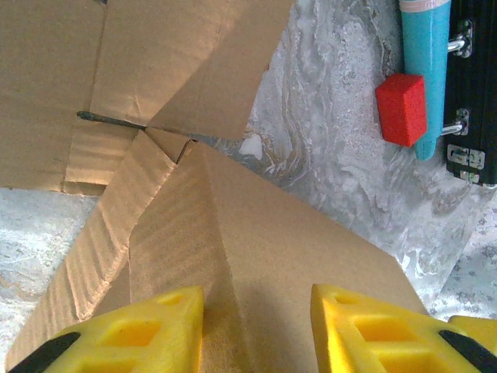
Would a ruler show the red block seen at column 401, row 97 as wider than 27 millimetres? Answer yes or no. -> Yes
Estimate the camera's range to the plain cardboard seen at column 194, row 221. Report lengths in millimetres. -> 120 millimetres
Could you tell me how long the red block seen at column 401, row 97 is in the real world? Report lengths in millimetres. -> 67 millimetres
